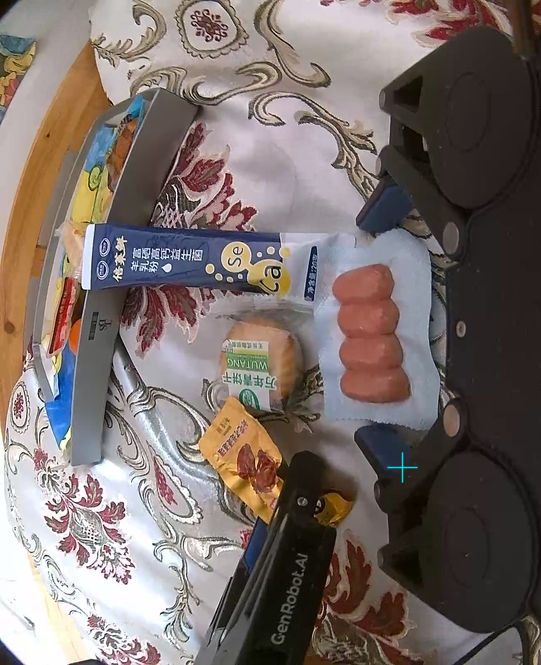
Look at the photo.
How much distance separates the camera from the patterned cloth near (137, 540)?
0.240 m
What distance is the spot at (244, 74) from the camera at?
0.156 m
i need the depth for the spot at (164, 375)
0.200 m
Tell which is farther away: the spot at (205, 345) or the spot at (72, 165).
The spot at (72, 165)
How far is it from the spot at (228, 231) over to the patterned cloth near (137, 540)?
0.311 m
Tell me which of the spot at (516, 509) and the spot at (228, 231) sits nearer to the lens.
The spot at (516, 509)
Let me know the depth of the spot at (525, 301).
0.037 m
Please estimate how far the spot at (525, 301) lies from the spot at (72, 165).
0.485 m
